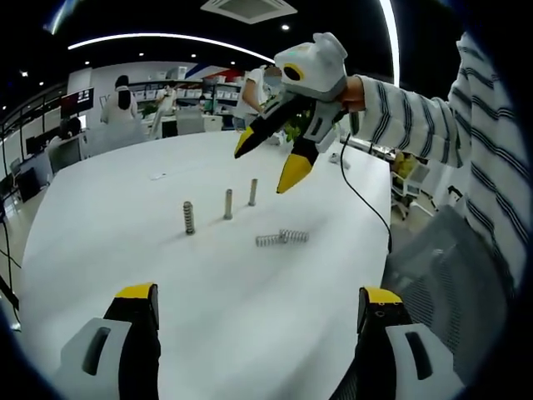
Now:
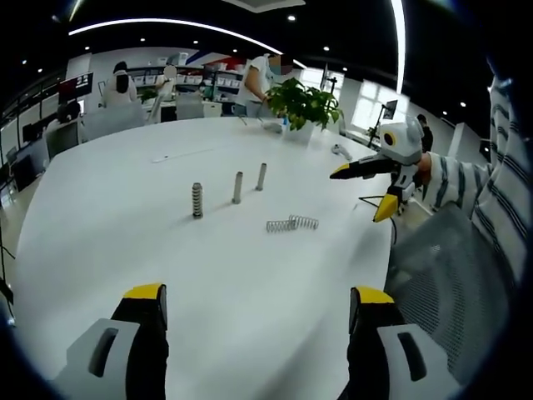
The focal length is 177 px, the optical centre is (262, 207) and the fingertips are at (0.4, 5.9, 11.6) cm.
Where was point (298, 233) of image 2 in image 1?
[289, 247]
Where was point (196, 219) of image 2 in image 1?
[188, 236]
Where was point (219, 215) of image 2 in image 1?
[211, 231]
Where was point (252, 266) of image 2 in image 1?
[241, 280]
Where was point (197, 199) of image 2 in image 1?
[189, 217]
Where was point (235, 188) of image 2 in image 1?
[226, 205]
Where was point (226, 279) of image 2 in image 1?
[215, 292]
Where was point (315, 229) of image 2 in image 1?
[305, 242]
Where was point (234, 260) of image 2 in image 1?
[223, 274]
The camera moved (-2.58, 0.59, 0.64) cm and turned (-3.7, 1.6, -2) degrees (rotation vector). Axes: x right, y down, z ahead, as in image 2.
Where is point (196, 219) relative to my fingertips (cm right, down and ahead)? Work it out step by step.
Match in image 1: (188, 236)
Lens distortion: too large to triangulate
Depth: about 26.6 cm
Right of the camera: about -10.6 cm
Down from the camera: about 1.9 cm
From the fingertips = (right, down, depth) - fingertips = (-10.6, 1.9, 26.6) - (0.4, 5.9, 11.6) = (-11.0, -4.0, 15.0) cm
Would closing now pinch that exact spot? no
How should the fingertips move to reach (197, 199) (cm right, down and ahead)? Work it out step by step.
Match in image 1: (189, 217)
Lens distortion: too large to triangulate
Depth: about 24.9 cm
Right of the camera: about -9.6 cm
Down from the camera: about -1.2 cm
From the fingertips = (right, down, depth) - fingertips = (-9.6, -1.2, 24.9) - (0.4, 5.9, 11.6) = (-10.0, -7.1, 13.3) cm
Would closing now pinch that exact spot? no
